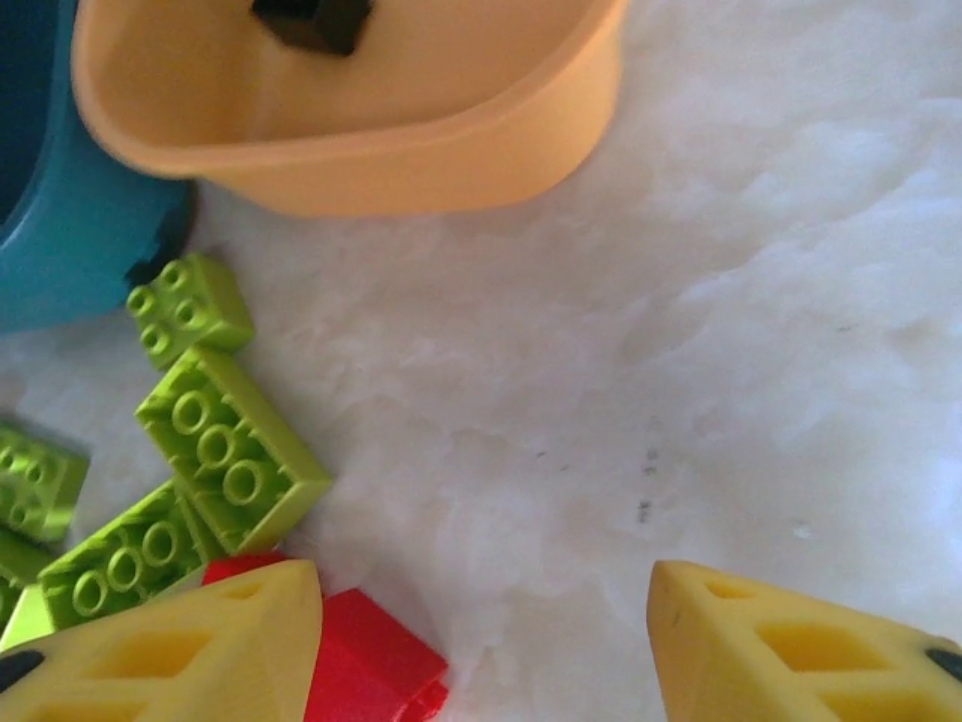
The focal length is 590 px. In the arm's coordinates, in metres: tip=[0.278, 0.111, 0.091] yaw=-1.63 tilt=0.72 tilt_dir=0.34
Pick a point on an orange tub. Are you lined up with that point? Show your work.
Orange tub: at (311, 146)
Where the gripper would land if it went straight down: (575, 545)
Error right in the image ≈ -0.047 m
Error up in the image ≈ 0.096 m
Image right, in the arm's axes = (cos(yaw), sin(yaw)) = (cos(-1.63), sin(-1.63)) = (-0.059, -0.998)
Image up, in the arm's axes = (-sin(yaw), cos(yaw)) = (0.998, -0.059)
Move = error right × image right + error up × image up = -0.047 × (-0.059, -0.998) + 0.096 × (0.998, -0.059) = (0.099, 0.041) m
Target = tip + move = (0.278, 0.111) + (0.099, 0.041) = (0.377, 0.152) m
Distance to move = √(0.099² + 0.041²) = 0.107 m
Lined up (within 0.02 m)? 0.107 ≥ 0.02, so no
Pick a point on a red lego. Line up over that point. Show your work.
Red lego: at (376, 673)
Where the gripper would land if it went straight down: (575, 545)
Error right in the image ≈ -0.046 m
Error up in the image ≈ -0.030 m
Image right, in the arm's axes = (cos(yaw), sin(yaw)) = (cos(-1.63), sin(-1.63)) = (-0.059, -0.998)
Image up, in the arm's axes = (-sin(yaw), cos(yaw)) = (0.998, -0.059)
Move = error right × image right + error up × image up = -0.046 × (-0.059, -0.998) + (-0.030) × (0.998, -0.059) = (-0.027, 0.048) m
Target = tip + move = (0.278, 0.111) + (-0.027, 0.048) = (0.251, 0.159) m
Distance to move = √((-0.027)² + 0.048²) = 0.055 m
Lined up to begin with (within 0.02 m)? 0.055 ≥ 0.02, so no
